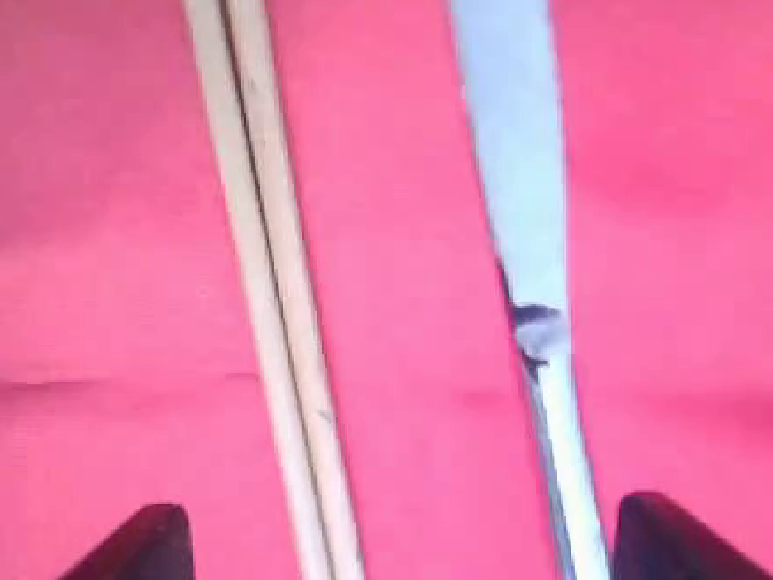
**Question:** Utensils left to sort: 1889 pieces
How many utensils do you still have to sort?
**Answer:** I still have 1889 utensils to sort.

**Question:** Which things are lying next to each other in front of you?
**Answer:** Chopsticks next to a knife

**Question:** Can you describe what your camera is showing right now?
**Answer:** I see a pair of light wooden chopsticks and a silver table knife lying on a bright pink surface, with the dark tips of my gripper at the bottom corners.

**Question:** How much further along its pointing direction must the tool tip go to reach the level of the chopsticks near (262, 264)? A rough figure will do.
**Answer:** ~6 cm

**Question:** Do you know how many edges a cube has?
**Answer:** A cube has 12 edges.

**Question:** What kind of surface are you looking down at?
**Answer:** I'm looking down at a bright pink surface that looks like cloth.

